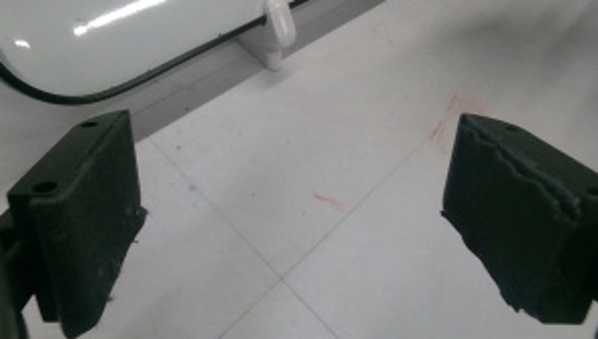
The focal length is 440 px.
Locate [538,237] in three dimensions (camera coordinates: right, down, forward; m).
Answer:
(0.043, 0.012, 0.081)

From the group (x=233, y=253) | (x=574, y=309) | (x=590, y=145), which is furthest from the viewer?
(x=590, y=145)

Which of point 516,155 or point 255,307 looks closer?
point 516,155

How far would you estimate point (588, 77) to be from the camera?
0.307 metres

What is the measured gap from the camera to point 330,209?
186 millimetres

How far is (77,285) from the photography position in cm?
7.3

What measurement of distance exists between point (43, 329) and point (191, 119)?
100mm

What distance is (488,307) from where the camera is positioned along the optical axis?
0.599 ft

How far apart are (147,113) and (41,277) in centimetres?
12.1

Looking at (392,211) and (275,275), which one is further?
(392,211)

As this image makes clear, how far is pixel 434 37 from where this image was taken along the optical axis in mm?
277

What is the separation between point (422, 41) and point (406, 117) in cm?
6.8

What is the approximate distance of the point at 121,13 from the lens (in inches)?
5.93

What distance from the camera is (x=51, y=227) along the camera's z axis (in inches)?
2.69

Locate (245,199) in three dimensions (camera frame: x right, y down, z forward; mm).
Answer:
(-22, 12, 176)

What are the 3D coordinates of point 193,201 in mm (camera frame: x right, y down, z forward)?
(-42, 13, 168)

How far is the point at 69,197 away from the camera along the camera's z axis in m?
0.070

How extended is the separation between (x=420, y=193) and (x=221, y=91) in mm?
104

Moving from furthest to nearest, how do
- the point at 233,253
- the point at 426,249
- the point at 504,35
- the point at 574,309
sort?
1. the point at 504,35
2. the point at 426,249
3. the point at 233,253
4. the point at 574,309

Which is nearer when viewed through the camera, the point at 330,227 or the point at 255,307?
the point at 255,307

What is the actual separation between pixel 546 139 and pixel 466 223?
0.188 metres

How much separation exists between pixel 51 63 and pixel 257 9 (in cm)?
9.2

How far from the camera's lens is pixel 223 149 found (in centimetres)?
18.6
